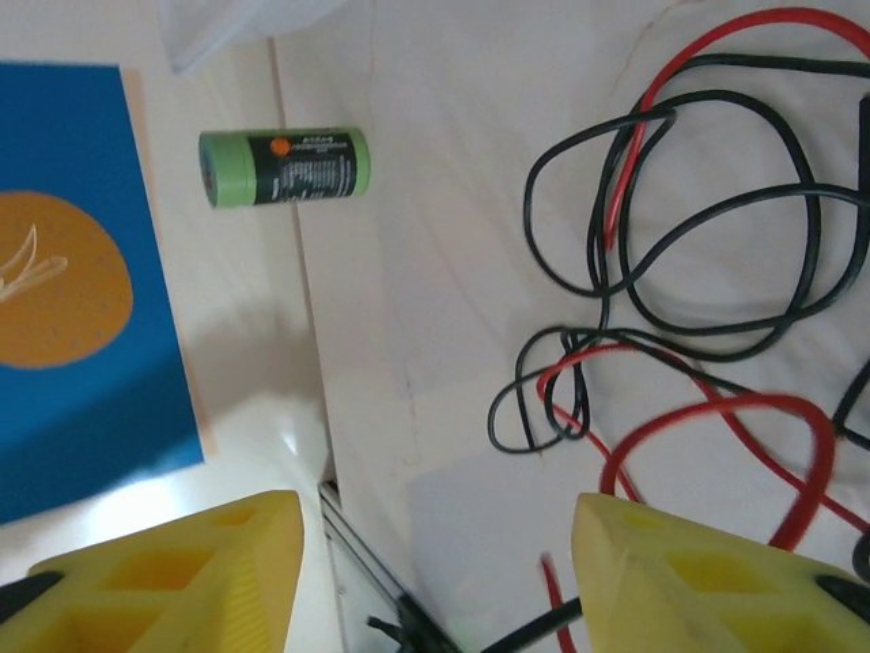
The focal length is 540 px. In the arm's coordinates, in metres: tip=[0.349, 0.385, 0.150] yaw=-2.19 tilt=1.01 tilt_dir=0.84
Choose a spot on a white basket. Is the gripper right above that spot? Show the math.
White basket: pixel (185, 26)
Where the gripper would land: (815, 351)
Error right in the picture ~ -0.398 m
Error up in the picture ~ 0.128 m
Picture right, in the arm's axes = (cos(yaw), sin(yaw)) = (cos(-2.19), sin(-2.19)) = (-0.580, -0.814)
Picture up, in the arm's axes = (-sin(yaw), cos(yaw)) = (0.814, -0.580)
Move = error right * picture right + error up * picture up = -0.398 * (-0.580, -0.814) + 0.128 * (0.814, -0.580) = (0.335, 0.250) m
Target = tip + move = (0.349, 0.385) + (0.335, 0.250) = (0.684, 0.635) m
Length of the move = sqrt(0.335**2 + 0.250**2) = 0.418 m
Lined up (within 0.02 m)? 0.418 >= 0.02, so no
